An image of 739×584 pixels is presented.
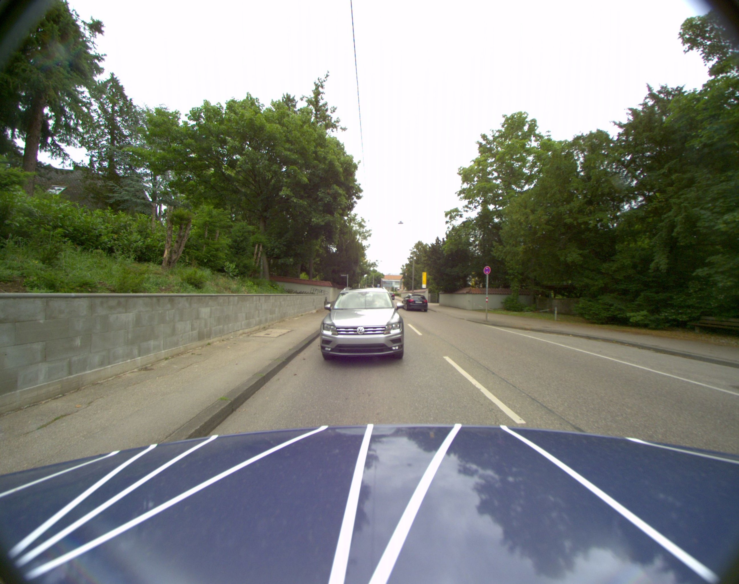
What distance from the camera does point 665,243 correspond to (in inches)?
399

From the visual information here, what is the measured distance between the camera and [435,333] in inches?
397

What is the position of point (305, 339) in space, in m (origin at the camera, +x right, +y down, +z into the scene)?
(-2.06, 1.42, 8.19)

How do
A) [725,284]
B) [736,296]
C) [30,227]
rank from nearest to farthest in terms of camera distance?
[30,227]
[725,284]
[736,296]

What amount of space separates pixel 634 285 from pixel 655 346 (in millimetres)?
5080

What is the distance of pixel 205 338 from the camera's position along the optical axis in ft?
20.0

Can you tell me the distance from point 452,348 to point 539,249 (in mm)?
10745

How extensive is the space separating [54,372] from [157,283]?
4.93 metres

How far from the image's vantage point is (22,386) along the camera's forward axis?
115 inches

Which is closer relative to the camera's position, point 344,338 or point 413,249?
point 344,338

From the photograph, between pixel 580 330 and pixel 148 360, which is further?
pixel 580 330

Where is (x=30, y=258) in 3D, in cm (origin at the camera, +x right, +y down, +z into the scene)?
(-630, -67, 480)

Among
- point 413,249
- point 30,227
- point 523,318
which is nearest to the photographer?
point 30,227

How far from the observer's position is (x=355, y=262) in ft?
85.9

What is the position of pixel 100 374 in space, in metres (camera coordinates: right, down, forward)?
(-3.90, 1.14, 3.74)

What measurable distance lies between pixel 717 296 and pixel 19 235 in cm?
2087

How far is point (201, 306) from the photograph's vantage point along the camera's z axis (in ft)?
19.6

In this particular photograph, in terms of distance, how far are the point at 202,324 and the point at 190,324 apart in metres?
0.41

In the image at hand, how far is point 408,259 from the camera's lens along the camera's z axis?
210 feet

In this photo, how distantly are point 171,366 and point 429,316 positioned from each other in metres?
14.7

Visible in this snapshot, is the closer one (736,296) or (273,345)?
(273,345)

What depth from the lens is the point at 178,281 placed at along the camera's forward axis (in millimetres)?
8015

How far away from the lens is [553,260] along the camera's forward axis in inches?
569
